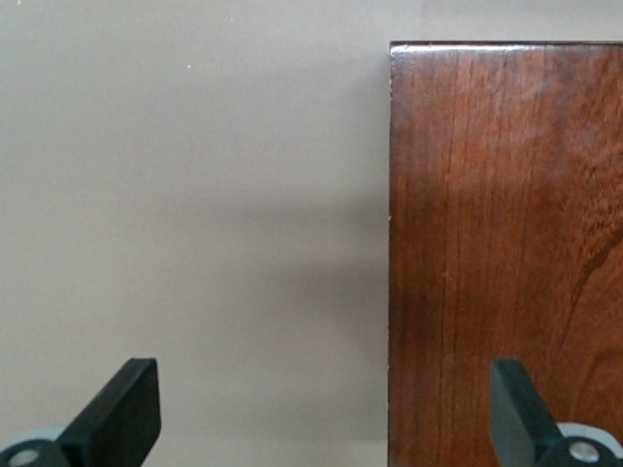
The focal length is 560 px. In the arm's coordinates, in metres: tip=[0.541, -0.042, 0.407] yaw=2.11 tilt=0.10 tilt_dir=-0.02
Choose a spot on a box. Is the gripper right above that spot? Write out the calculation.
Box: at (603, 273)
Going straight down, the gripper lands at: (370, 152)
Gap right in the picture ≈ 0.160 m
Gap up in the picture ≈ -0.049 m
Picture right, in the arm's axes = (cos(yaw), sin(yaw)) = (cos(2.11), sin(2.11)) = (-0.513, 0.858)
Picture up, in the arm's axes = (-sin(yaw), cos(yaw)) = (-0.858, -0.513)
Move = gap right × picture right + gap up × picture up = 0.160 × (-0.513, 0.858) + (-0.049) × (-0.858, -0.513) = (-0.040, 0.162) m
Goal = tip + move = (0.541, -0.042) + (-0.040, 0.162) = (0.501, 0.120) m
Length of the move = √((-0.040)² + 0.162²) = 0.167 m
Lined up (within 0.02 m)? 0.167 ≥ 0.02, so no
